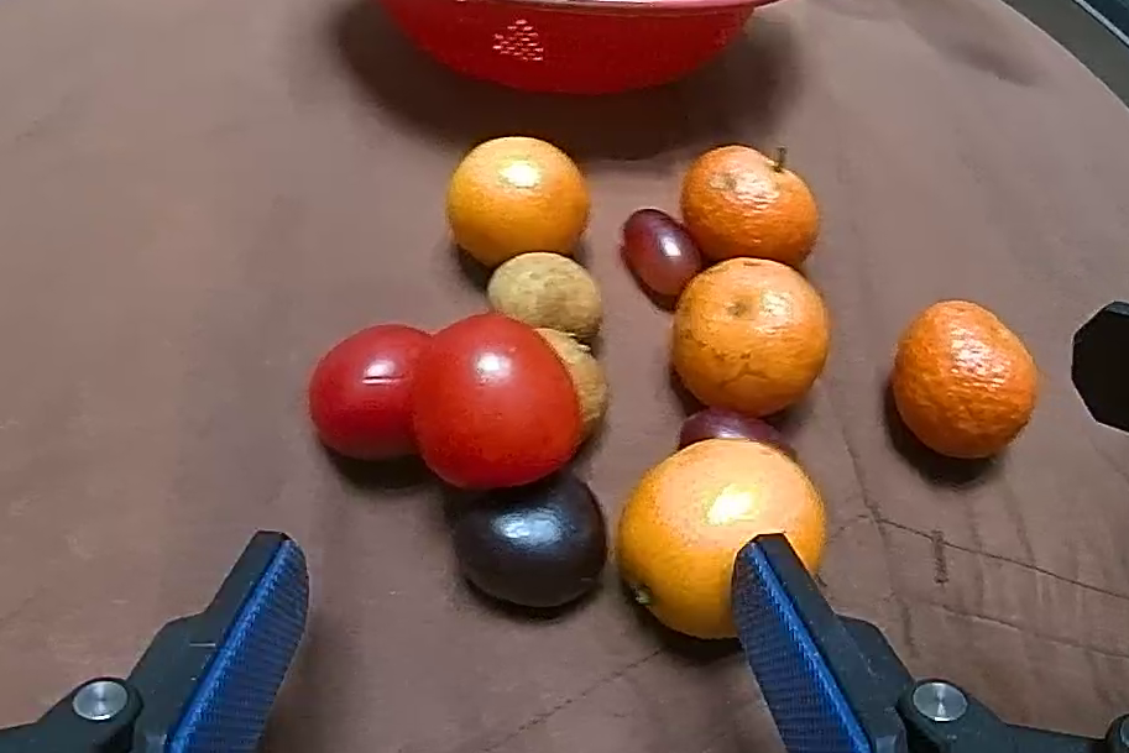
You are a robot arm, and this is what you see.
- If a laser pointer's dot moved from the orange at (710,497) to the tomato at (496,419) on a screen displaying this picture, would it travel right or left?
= left
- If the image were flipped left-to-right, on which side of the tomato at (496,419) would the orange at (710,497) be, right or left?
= left
